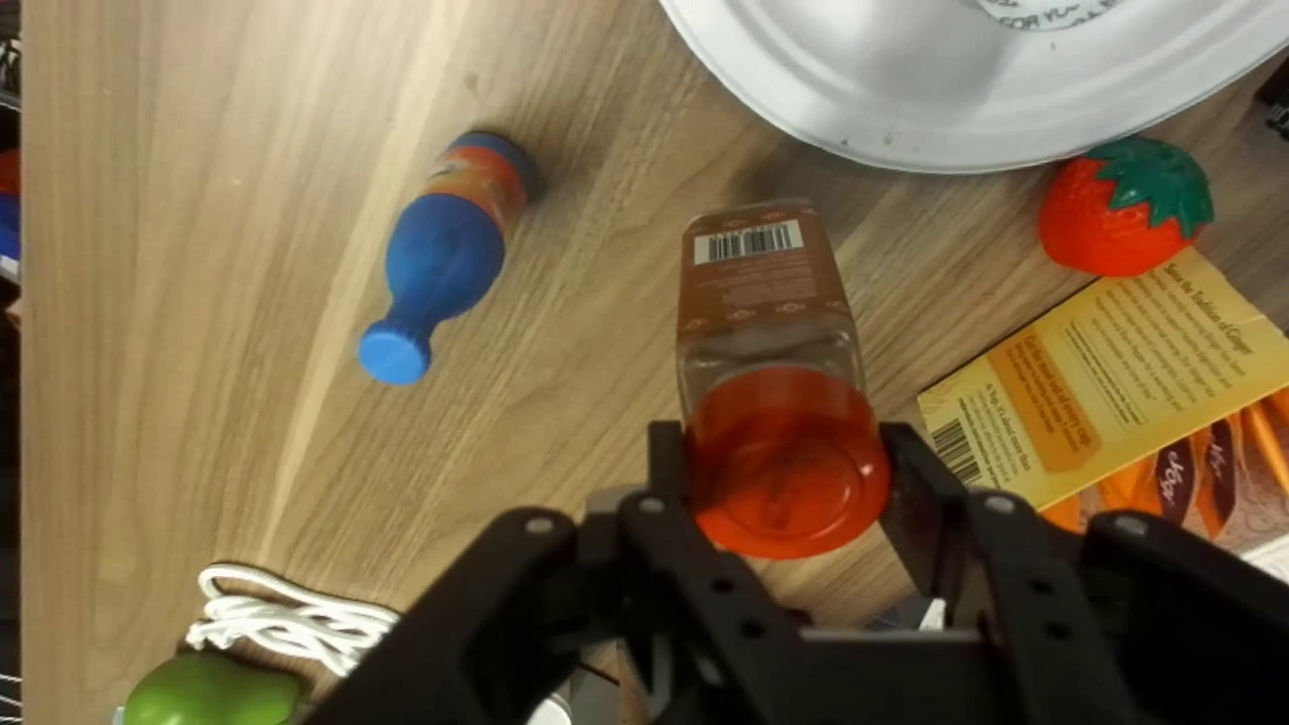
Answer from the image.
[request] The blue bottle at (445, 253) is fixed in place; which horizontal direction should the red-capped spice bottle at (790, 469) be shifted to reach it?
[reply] left
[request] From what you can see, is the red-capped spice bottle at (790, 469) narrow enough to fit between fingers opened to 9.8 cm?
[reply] yes
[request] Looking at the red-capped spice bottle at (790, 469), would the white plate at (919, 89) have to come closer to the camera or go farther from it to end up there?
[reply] closer
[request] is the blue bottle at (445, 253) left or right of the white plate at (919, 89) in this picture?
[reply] left
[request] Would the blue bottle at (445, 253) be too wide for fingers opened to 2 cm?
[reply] yes
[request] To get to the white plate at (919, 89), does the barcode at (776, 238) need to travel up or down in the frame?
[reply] up
